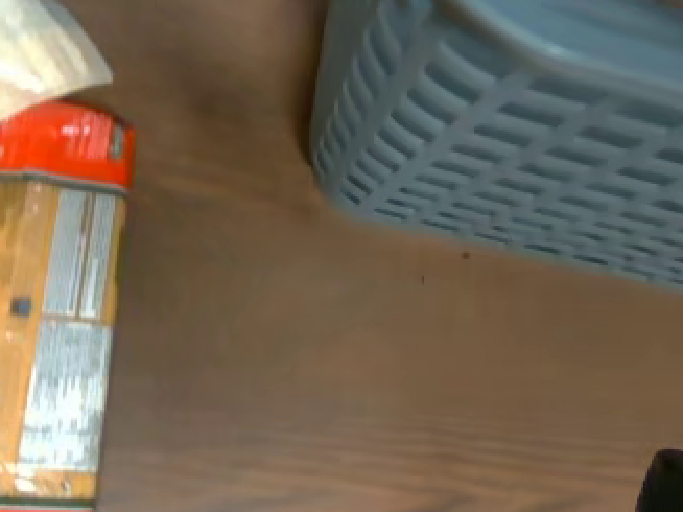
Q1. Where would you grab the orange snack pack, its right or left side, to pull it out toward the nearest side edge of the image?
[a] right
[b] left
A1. [b] left

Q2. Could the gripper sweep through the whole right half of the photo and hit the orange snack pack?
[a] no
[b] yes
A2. [a] no

